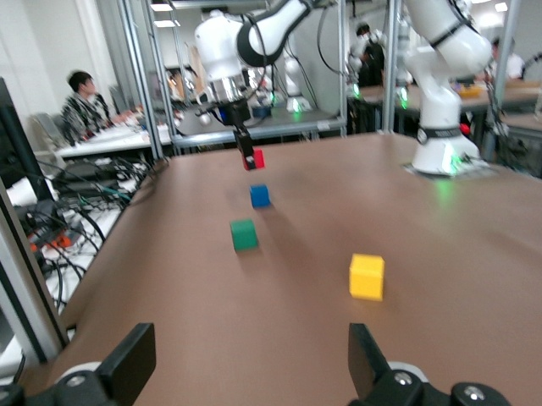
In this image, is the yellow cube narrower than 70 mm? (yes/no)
yes
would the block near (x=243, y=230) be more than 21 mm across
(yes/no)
yes
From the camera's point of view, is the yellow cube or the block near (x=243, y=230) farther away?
the block
